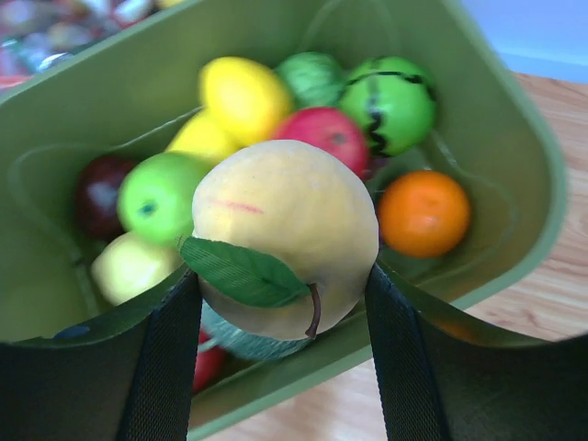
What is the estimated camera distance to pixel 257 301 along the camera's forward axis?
10.2 centimetres

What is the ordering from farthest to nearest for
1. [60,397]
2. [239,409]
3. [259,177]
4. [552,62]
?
[552,62] → [239,409] → [259,177] → [60,397]

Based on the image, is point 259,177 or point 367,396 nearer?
point 259,177

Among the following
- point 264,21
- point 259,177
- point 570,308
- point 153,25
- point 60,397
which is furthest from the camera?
point 570,308

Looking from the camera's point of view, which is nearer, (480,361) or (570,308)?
(480,361)

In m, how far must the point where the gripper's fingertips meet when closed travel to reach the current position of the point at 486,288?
0.130

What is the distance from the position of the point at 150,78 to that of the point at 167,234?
13.5 centimetres

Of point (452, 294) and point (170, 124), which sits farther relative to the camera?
point (170, 124)

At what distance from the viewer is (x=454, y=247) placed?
0.314 m

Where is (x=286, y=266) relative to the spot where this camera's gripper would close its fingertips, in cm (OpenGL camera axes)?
(0.0, 0.6, 4.6)

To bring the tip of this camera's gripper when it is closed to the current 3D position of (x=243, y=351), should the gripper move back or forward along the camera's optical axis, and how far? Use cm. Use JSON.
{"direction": "forward", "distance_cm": 9.6}

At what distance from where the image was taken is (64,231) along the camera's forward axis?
33.3cm

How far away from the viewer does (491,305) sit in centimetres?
35.2

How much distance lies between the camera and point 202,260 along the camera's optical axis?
99 mm

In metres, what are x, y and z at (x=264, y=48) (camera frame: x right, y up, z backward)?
(-0.023, 0.155, -0.321)

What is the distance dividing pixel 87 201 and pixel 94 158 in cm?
4.8

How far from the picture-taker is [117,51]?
0.860ft

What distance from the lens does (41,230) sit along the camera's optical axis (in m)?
0.308

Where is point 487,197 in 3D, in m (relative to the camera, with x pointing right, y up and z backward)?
(0.157, 0.017, -0.280)

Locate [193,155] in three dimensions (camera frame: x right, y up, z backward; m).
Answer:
(-0.080, 0.052, -0.296)

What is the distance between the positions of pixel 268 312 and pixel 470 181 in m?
0.251

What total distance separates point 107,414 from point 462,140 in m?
0.300

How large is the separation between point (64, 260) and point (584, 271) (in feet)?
1.640

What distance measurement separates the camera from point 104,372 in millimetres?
62

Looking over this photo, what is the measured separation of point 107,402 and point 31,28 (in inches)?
17.00

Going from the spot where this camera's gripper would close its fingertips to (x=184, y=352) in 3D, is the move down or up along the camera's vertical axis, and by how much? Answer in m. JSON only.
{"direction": "down", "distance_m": 0.020}

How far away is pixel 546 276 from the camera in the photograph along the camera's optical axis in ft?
1.157
